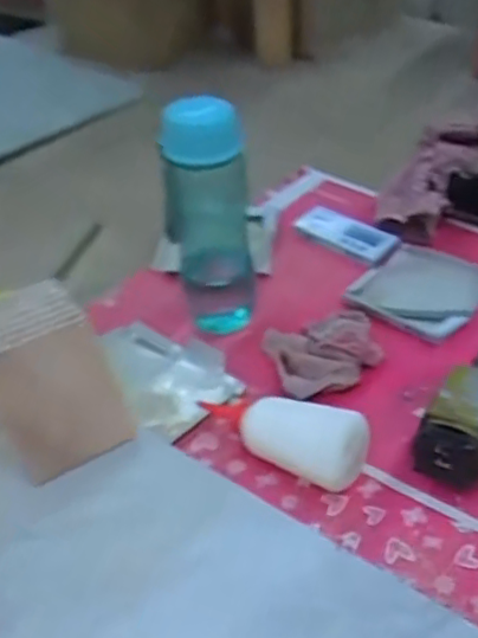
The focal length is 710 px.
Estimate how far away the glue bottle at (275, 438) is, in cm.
60.5
